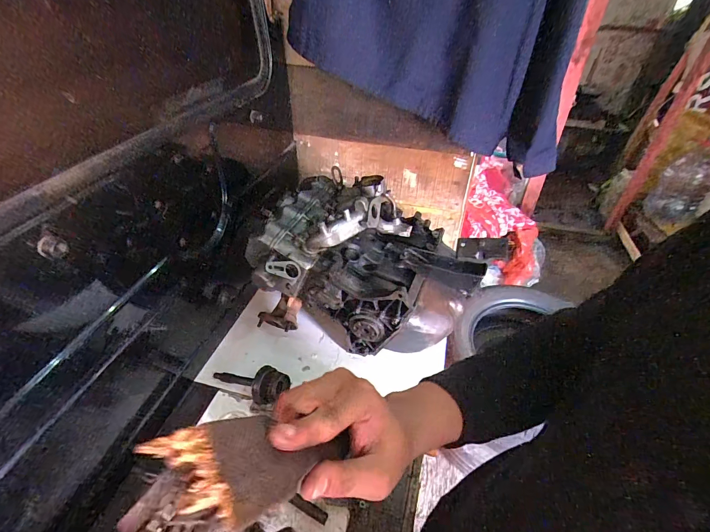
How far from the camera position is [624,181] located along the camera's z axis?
2043 millimetres

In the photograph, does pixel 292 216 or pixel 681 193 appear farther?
pixel 681 193

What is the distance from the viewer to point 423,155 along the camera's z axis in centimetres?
95.5

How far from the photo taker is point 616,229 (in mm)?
2087

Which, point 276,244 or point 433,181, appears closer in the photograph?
point 276,244

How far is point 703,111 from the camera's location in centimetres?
162.0

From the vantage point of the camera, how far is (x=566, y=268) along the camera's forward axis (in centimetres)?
207.2

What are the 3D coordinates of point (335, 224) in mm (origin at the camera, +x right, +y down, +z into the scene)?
(-40, -86, 728)

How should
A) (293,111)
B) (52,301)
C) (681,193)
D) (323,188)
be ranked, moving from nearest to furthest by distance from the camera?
1. (52,301)
2. (323,188)
3. (293,111)
4. (681,193)

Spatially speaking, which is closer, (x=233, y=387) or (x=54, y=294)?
(x=54, y=294)

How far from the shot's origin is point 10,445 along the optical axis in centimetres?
45.5

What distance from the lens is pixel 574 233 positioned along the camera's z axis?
2.13 metres

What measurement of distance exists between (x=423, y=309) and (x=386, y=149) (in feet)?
1.54

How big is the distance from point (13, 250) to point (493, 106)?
3.188 ft

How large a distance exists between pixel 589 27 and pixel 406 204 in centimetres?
132.5

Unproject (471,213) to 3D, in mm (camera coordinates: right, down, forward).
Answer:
(626, -284, 1884)

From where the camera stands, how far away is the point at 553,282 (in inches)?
80.94

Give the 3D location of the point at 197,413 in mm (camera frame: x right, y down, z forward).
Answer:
(-344, 323, 763)

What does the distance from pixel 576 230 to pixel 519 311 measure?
122.6 centimetres

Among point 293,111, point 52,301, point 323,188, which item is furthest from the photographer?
point 293,111

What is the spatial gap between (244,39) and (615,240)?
2.25 m

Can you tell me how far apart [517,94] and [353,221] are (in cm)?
54.4

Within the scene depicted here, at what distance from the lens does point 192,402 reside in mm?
776
